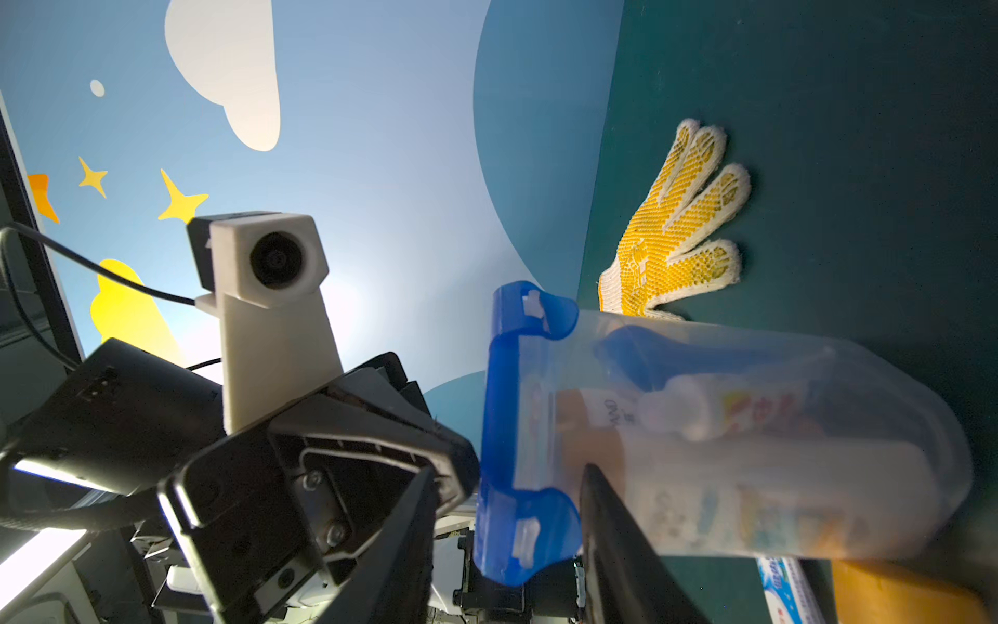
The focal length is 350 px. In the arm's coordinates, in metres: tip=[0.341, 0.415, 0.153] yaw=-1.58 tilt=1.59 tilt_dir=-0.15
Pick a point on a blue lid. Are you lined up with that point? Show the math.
Blue lid: pixel (528, 531)
Where the gripper would land, going straight down: (703, 516)
Gap right in the picture ≈ -0.002 m
Gap up in the picture ≈ -0.009 m
Picture right, in the arm's axes = (cos(yaw), sin(yaw)) = (cos(-1.58), sin(-1.58)) = (-0.009, -1.000)
Picture up, in the arm's axes = (-sin(yaw), cos(yaw)) = (1.000, -0.009)
Move = gap right * picture right + gap up * picture up = -0.002 * (-0.009, -1.000) + (-0.009) * (1.000, -0.009) = (-0.009, 0.002) m
Target = tip + move = (0.341, 0.415) + (-0.009, 0.002) = (0.332, 0.417) m
Distance to move = sqrt((-0.009)^2 + 0.002^2) = 0.009 m
Lined up (within 0.02 m)? 0.009 < 0.02, so yes
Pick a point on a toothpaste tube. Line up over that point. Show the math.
Toothpaste tube: pixel (791, 603)
Where the gripper would land, going straight down: (703, 516)
Gap right in the picture ≈ -0.067 m, ignoring height (the point only appears right of the landing spot because of the viewpoint)
Gap up in the picture ≈ 0.027 m, ignoring height (the point only appears below the landing spot because of the viewpoint)
Picture right, in the arm's axes = (cos(yaw), sin(yaw)) = (cos(-1.58), sin(-1.58)) = (-0.009, -1.000)
Picture up, in the arm's axes = (-sin(yaw), cos(yaw)) = (1.000, -0.009)
Move = gap right * picture right + gap up * picture up = -0.067 * (-0.009, -1.000) + 0.027 * (1.000, -0.009) = (0.028, 0.067) m
Target = tip + move = (0.341, 0.415) + (0.028, 0.067) = (0.369, 0.482) m
Distance to move = sqrt(0.028^2 + 0.067^2) = 0.073 m
Lined up already (within 0.02 m)? 0.073 >= 0.02, so no
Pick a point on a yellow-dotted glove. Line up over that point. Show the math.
Yellow-dotted glove: pixel (660, 271)
Where the gripper would land, going straight down: (703, 516)
Gap right in the picture ≈ 0.019 m, ignoring height (the point only appears left of the landing spot because of the viewpoint)
Gap up in the picture ≈ 0.208 m
Picture right, in the arm's axes = (cos(yaw), sin(yaw)) = (cos(-1.58), sin(-1.58)) = (-0.009, -1.000)
Picture up, in the arm's axes = (-sin(yaw), cos(yaw)) = (1.000, -0.009)
Move = gap right * picture right + gap up * picture up = 0.019 * (-0.009, -1.000) + 0.208 * (1.000, -0.009) = (0.208, -0.021) m
Target = tip + move = (0.341, 0.415) + (0.208, -0.021) = (0.549, 0.394) m
Distance to move = sqrt(0.208^2 + (-0.021)^2) = 0.209 m
Lined up already (within 0.02 m)? 0.209 >= 0.02, so no
